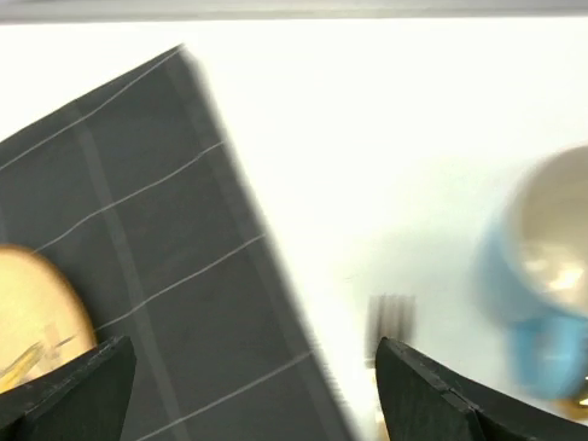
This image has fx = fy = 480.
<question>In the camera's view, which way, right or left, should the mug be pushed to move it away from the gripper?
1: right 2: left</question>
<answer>1</answer>
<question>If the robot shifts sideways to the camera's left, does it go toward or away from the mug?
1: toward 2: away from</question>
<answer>2</answer>
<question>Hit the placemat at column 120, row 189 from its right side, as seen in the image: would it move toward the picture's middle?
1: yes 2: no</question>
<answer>2</answer>
